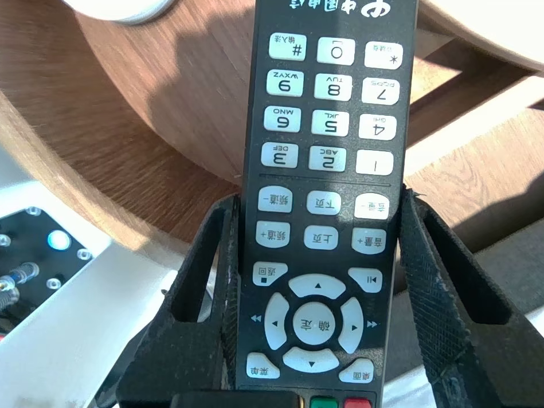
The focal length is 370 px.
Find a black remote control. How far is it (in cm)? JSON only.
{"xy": [327, 167], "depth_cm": 11.0}
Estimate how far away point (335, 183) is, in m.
0.11
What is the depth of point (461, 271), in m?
0.09
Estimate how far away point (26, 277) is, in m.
0.32
